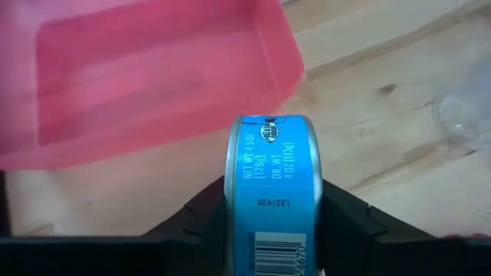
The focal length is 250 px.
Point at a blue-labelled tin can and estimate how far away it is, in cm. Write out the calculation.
Location: (272, 172)
Endpoints: (224, 195), (321, 195)
Size in the image = 321 - 224 = 97 px
Actual size ~ 3.2 cm
Distance = focal length * actual size / size in the image = 250 * 3.2 / 97 = 8.2 cm
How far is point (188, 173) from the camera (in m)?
0.224
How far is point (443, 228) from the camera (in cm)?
20.7
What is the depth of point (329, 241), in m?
0.081
